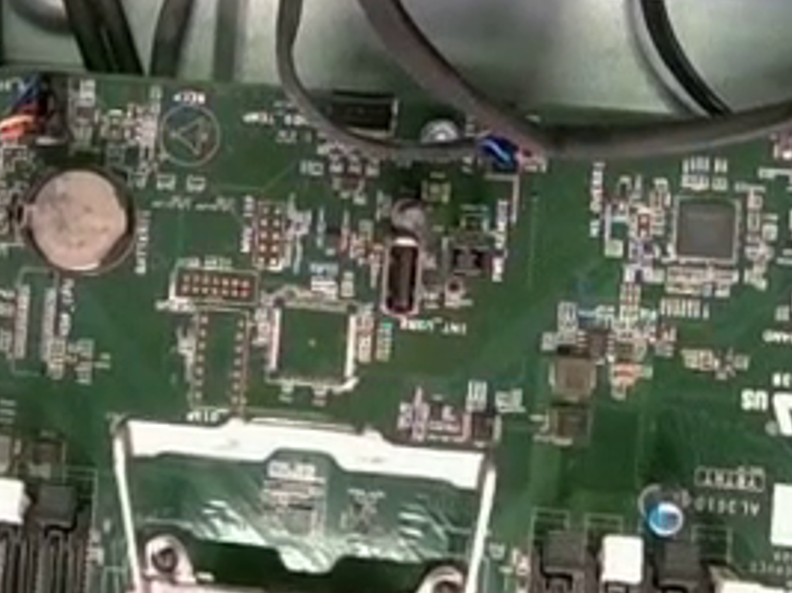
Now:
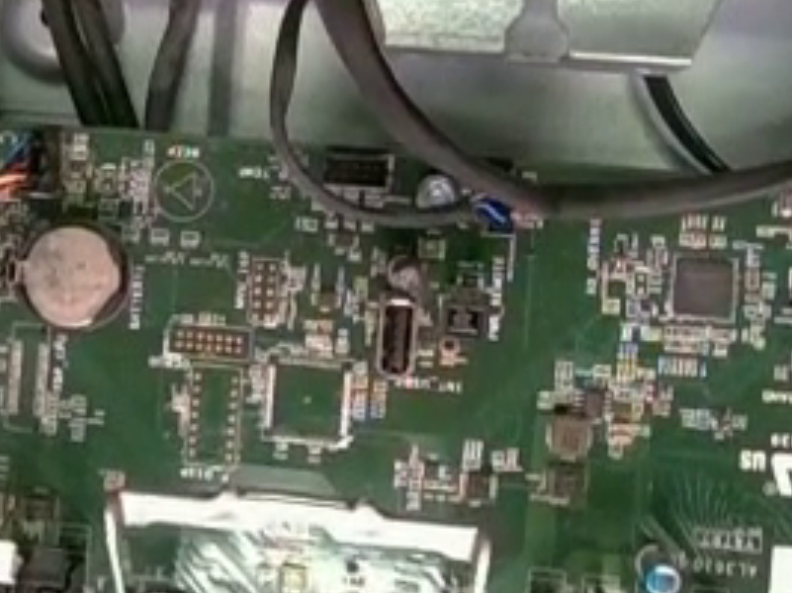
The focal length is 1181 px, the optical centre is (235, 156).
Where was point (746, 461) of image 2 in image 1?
[747, 400]
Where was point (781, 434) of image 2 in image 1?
[783, 374]
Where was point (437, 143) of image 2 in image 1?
[443, 72]
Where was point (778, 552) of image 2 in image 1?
[780, 491]
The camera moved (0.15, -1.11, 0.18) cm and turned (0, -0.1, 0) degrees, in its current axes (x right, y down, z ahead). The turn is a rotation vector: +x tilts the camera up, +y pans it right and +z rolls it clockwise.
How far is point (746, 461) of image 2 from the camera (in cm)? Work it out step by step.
In image 1: (747, 400)
Lens distortion: small
With the camera's turn undone = (747, 400) rotated by (0, 0.1, 0) degrees = (749, 400)
Shift in y = 400 - 461 = -61 px
Pixels from centre = 400 - 156 = 244 px
Depth = (focal length * move down - pixels from centre * move ahead) / shift = (1181 * (-1.11) - 244 * 0.18) / (-61) = (-1310.91 - 43.92) / (-61) = -1354.83 / (-61) = 22.2 cm
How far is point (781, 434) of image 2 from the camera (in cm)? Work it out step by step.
In image 1: (783, 374)
Lens distortion: small
With the camera's turn undone = (783, 374) rotated by (0, 0.1, 0) degrees = (786, 374)
Shift in y = 374 - 434 = -60 px
Pixels from centre = 374 - 156 = 218 px
Depth = (focal length * move down - pixels from centre * move ahead) / shift = (1181 * (-1.11) - 218 * 0.18) / (-60) = (-1310.91 - 39.24) / (-60) = -1350.15 / (-60) = 22.5 cm
